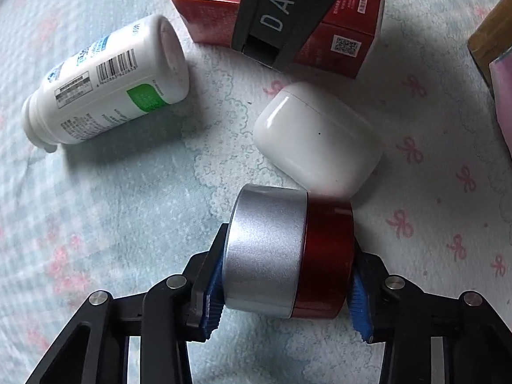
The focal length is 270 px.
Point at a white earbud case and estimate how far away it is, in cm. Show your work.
Pixel: (316, 138)
Endpoints: (269, 103), (367, 179)
Span in the image = sqrt((367 - 269)^2 + (179 - 103)^2) = 124 px
True span ≈ 5.8 cm
Depth = focal length * true span / span in the image = 270 * 5.8 / 124 = 12.6 cm
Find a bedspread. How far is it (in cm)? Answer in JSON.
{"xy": [66, 246], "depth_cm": 13.0}
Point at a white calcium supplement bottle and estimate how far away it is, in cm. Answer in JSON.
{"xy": [110, 83], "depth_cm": 10.7}
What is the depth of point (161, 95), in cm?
12.4
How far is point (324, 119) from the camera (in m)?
0.12
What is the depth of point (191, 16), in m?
0.12
